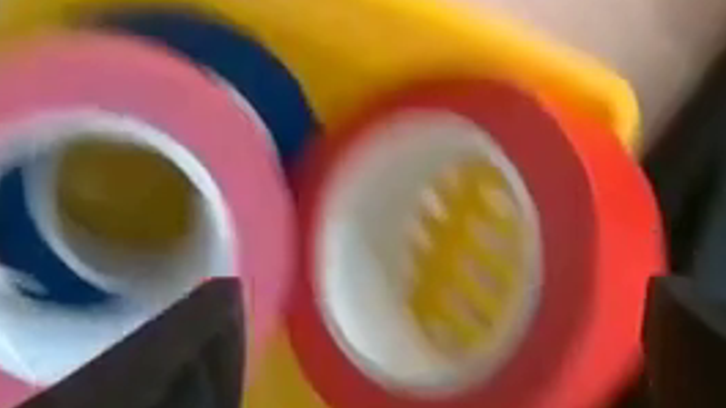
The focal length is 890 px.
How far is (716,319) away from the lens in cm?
9.0

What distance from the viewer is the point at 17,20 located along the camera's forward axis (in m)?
0.168

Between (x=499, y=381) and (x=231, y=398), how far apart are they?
5.9 cm

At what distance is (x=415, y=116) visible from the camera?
152 millimetres

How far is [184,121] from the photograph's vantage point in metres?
0.143

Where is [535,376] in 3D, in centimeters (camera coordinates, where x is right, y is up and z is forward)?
(2.7, -2.7, 13.8)

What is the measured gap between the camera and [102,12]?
0.172 meters

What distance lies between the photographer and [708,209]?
0.753 feet

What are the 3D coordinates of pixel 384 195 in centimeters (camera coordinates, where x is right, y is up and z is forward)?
(0.4, 0.2, 16.1)

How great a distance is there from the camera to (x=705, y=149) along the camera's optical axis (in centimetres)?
22.8

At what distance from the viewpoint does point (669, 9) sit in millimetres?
220

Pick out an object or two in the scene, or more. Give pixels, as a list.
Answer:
- blue tape roll (228, 75)
- pink-looking tape roll (72, 220)
- red tape roll (469, 261)
